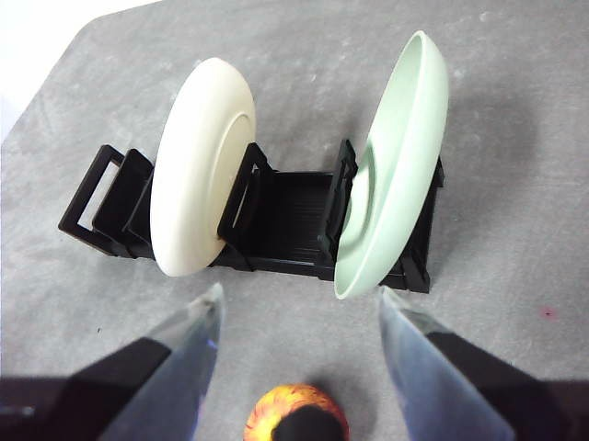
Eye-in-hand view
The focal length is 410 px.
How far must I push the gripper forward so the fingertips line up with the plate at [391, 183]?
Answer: 9.8 centimetres
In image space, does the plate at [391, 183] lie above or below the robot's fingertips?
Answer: above
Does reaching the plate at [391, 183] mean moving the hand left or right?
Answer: right
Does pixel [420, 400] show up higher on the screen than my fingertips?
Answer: no
